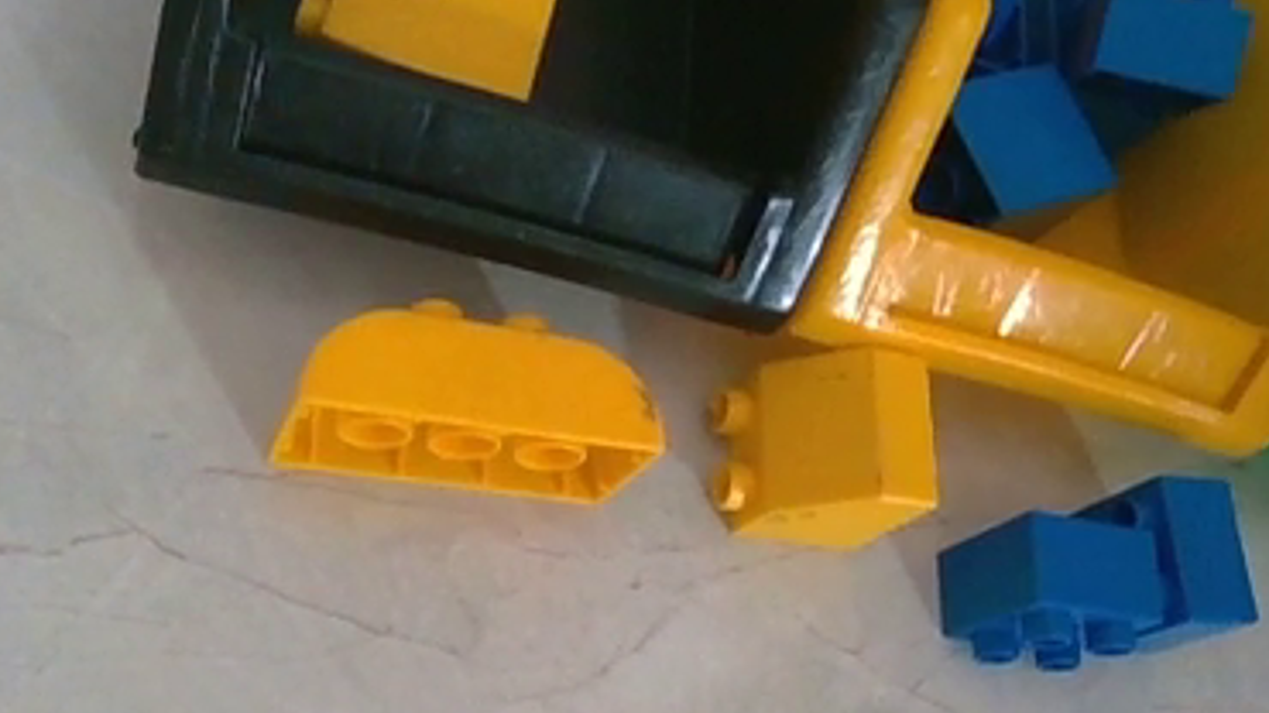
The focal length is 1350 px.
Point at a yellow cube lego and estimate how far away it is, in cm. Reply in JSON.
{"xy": [828, 447], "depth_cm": 25.7}
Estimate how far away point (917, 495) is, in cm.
25.2
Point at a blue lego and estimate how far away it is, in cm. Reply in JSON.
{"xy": [1102, 567], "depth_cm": 26.5}
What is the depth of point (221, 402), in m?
0.239
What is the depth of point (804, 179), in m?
0.242
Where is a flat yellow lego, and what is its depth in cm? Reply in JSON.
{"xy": [468, 402], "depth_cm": 22.1}
